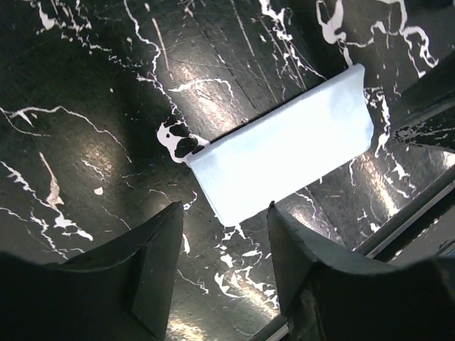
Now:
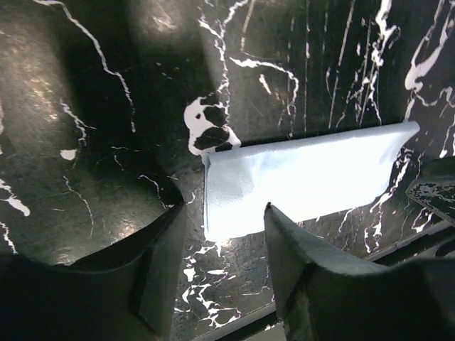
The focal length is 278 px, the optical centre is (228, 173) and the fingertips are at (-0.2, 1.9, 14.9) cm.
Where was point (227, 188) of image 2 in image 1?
[217, 179]
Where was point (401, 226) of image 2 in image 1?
[429, 160]
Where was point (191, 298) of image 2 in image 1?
[241, 283]
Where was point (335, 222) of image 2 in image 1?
[343, 178]
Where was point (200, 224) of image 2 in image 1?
[212, 215]
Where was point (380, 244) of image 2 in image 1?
[417, 185]
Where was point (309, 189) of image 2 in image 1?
[291, 156]
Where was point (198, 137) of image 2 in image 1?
[175, 149]
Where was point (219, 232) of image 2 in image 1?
[231, 217]
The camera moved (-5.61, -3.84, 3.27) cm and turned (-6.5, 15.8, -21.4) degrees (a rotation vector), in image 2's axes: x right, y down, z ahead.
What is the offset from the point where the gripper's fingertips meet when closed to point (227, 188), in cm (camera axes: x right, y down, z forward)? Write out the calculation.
Same point in image 1: (217, 179)
Lens distortion: small
Without the rotation = (217, 179) rotated by (6.5, -15.8, 21.4) degrees = (143, 128)
Disparity in x = 143 - 227 = -84 px
Pixels from centre = 143 - 228 = -85 px
Depth = (focal length * move right - pixels from centre * move ahead) / disparity = (278 * (-5.61) - (-85) * 3.27) / (-84) = (-1559.58 - (-277.95)) / (-84) = -1281.63 / (-84) = 15.3 cm
Right of the camera = (x - centre x) * depth / focal length = (227 - 228) * 15.3 / 278 = -0.1 cm
Down from the camera = (y - centre y) * depth / focal length = (188 - 173) * 15.3 / 278 = 0.8 cm
Offset = (right, down, depth) - fingertips = (-0.1, 0.8, 15.3) - (-0.2, 1.9, 14.9) = (0.1, -1.1, 0.4) cm
Is that point where the fingertips would close? maybe
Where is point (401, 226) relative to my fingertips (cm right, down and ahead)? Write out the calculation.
Same point in image 1: (429, 160)
Lens distortion: small
Without the rotation = (429, 160) rotated by (6.5, -15.8, 21.4) degrees = (328, 184)
Disparity in x = 328 - 401 = -73 px
Pixels from centre = 328 - 228 = 100 px
Depth = (focal length * move right - pixels from centre * move ahead) / disparity = (278 * (-5.61) - 100 * 3.27) / (-73) = (-1559.58 - 327) / (-73) = -1886.58 / (-73) = 25.8 cm
Right of the camera ≈ 16.2 cm
Down from the camera ≈ 5.1 cm
Offset = (right, down, depth) - fingertips = (16.2, 5.1, 25.8) - (-0.2, 1.9, 14.9) = (16.4, 3.2, 10.9) cm
Is that point where the fingertips would close? no
